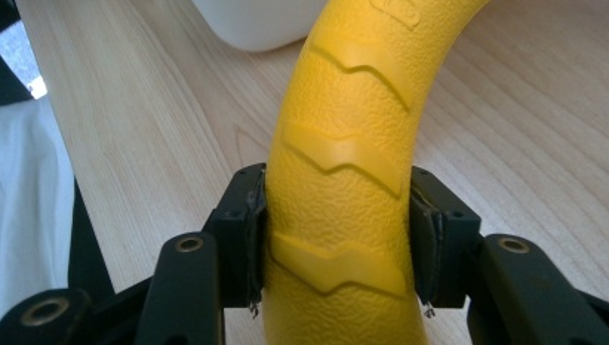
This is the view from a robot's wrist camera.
> ok so the spot at pixel (492, 91) and the spot at pixel (144, 59), which one is further away from the camera in this shot
The spot at pixel (144, 59) is further.
> depth of the spot at pixel (559, 262)
It's 13.1 cm away.
> Estimate how far from the lens the spot at pixel (586, 221) is.
The spot at pixel (586, 221) sits about 13.4 cm away.
> From the camera, how far is the spot at pixel (212, 42)?
The spot at pixel (212, 42) sits about 20.9 cm away.
> Looking at this photo, what's the depth of the spot at pixel (67, 92)?
Close to 22.3 cm.
